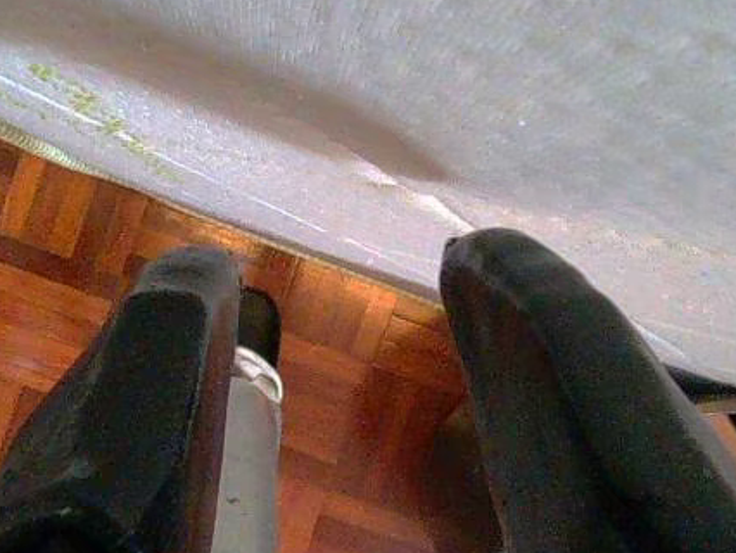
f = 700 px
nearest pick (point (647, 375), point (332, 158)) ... point (647, 375)
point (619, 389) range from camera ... 6.6 centimeters
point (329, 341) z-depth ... 68.7 centimeters
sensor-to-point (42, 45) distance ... 13.3 centimeters
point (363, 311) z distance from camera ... 68.8 centimeters
